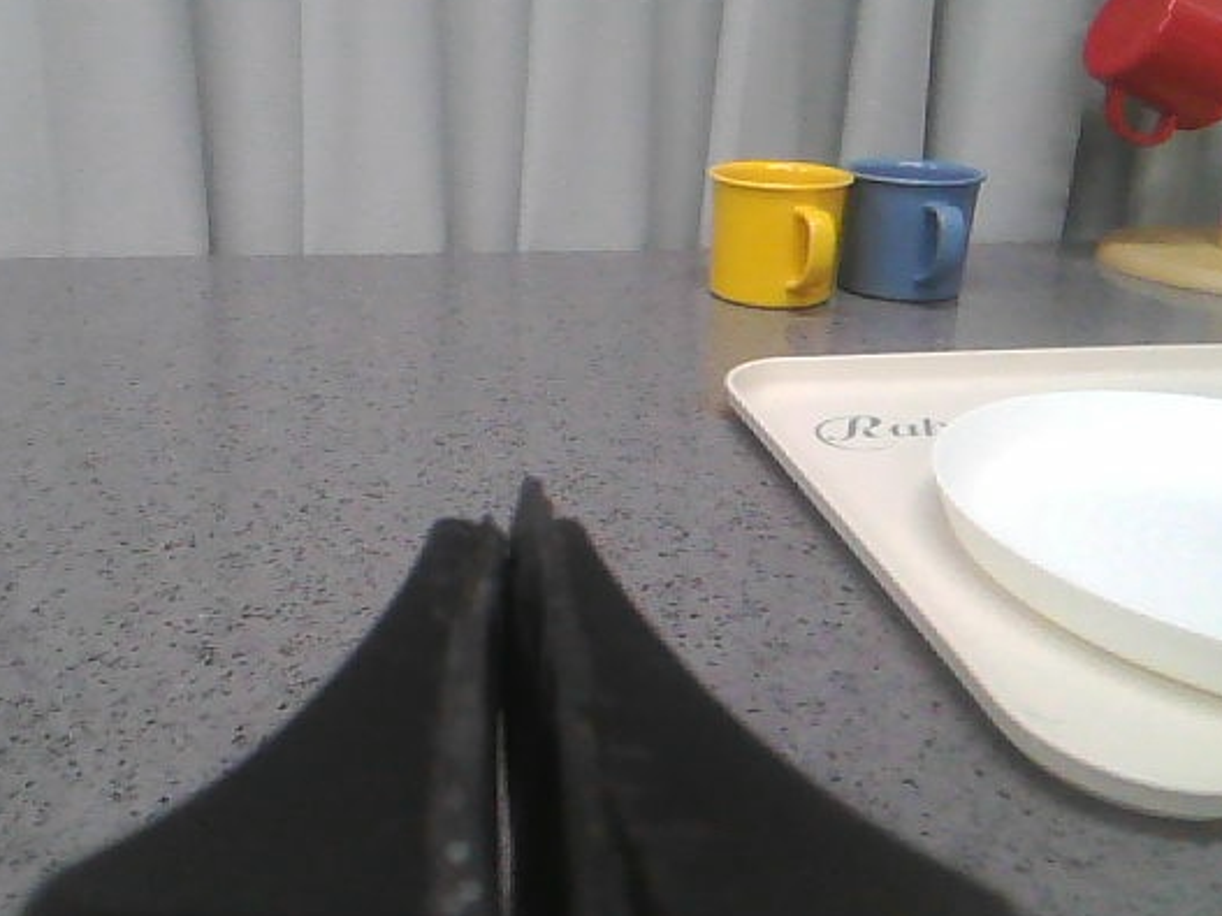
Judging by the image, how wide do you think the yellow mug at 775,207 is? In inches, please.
2.8
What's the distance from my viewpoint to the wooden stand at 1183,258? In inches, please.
26.7
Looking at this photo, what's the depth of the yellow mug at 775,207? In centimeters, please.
58.9
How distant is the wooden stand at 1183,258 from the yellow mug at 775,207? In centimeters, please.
27.8
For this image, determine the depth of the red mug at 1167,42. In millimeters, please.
623
